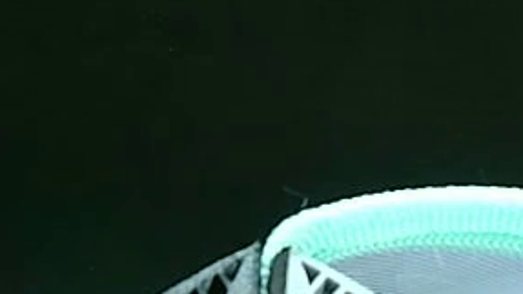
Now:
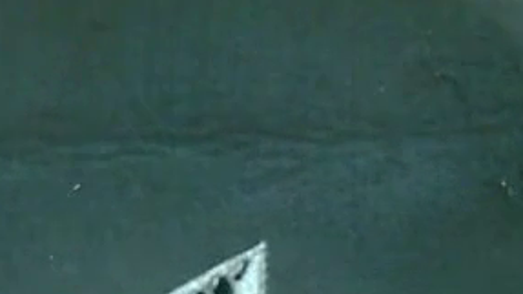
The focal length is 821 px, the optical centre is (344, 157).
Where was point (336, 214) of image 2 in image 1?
out of view
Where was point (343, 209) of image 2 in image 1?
out of view
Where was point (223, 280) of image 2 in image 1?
on the gripper
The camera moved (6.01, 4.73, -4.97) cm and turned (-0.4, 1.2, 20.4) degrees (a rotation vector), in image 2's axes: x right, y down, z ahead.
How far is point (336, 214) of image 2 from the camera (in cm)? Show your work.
Match in image 1: out of view, so can't triangulate
Depth by eye ≈ 32.9 cm
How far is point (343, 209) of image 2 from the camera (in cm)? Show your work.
Match in image 1: out of view, so can't triangulate
Depth by eye ≈ 33.0 cm
